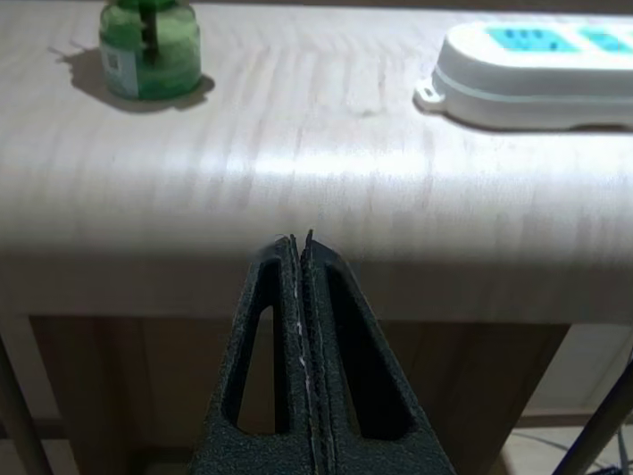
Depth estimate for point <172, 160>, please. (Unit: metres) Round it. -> 0.23 m
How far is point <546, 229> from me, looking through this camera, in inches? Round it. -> 10 in
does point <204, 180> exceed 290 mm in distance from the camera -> nope
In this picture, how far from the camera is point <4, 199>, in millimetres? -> 216 mm
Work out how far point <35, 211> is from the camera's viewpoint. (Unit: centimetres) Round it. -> 22 cm
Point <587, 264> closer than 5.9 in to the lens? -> nope
